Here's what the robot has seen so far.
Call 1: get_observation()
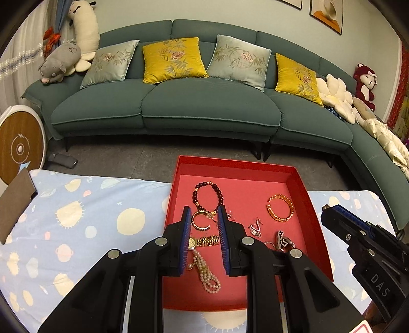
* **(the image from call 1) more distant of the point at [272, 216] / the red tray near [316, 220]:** The point at [272, 216]
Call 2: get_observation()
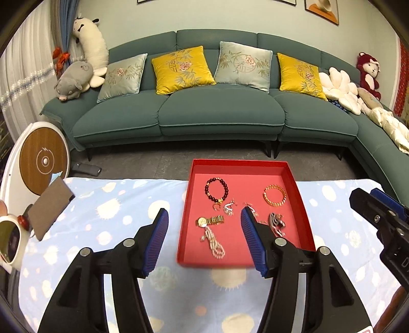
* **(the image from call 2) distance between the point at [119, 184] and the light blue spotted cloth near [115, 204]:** 6.7 cm
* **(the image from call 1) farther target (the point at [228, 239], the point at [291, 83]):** The point at [291, 83]
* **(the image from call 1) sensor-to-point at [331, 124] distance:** 75.1 cm
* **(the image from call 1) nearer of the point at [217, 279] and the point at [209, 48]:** The point at [217, 279]
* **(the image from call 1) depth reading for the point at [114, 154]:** 91.1 cm
